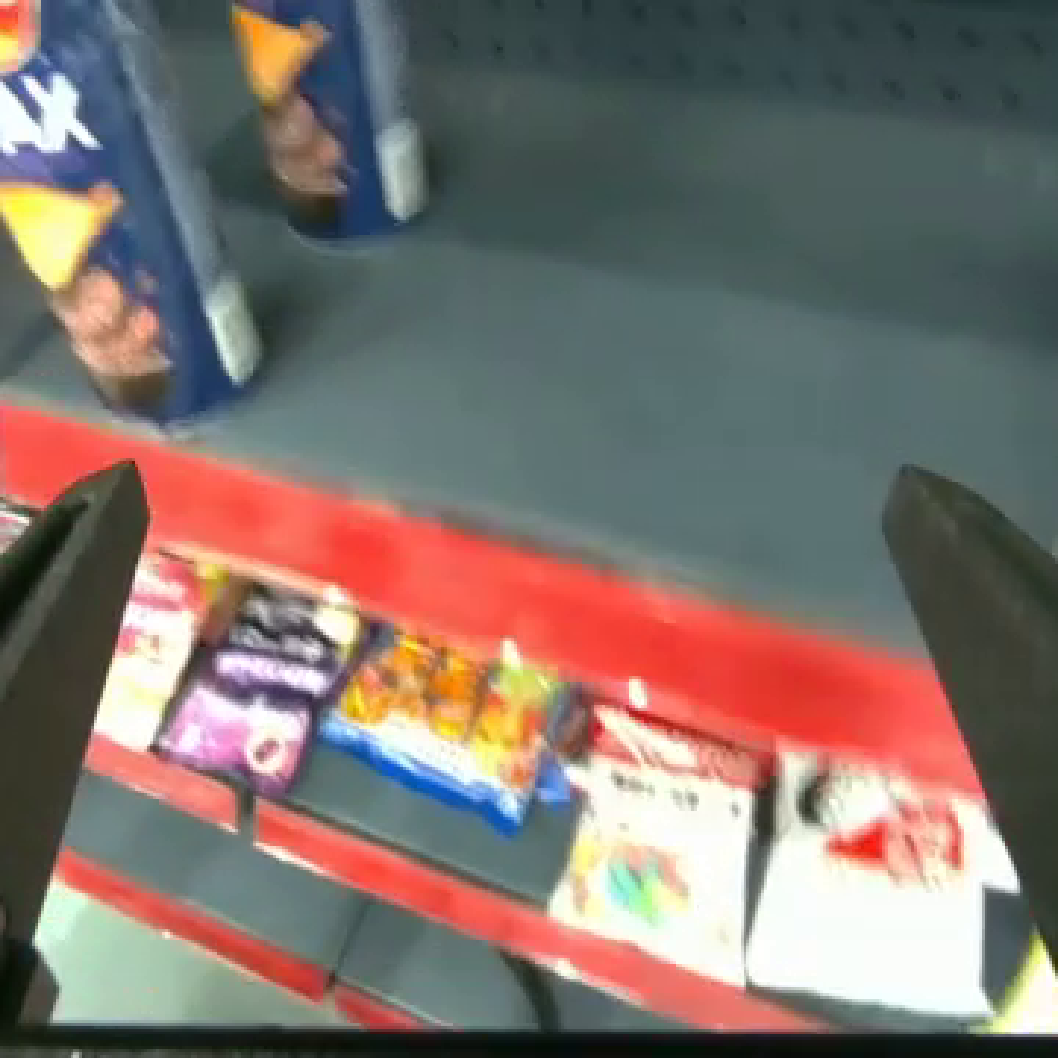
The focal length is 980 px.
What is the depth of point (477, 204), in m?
0.443
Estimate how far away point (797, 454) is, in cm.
32.7
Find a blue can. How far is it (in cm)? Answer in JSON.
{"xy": [45, 69], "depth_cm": 25.7}
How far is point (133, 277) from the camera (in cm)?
30.9
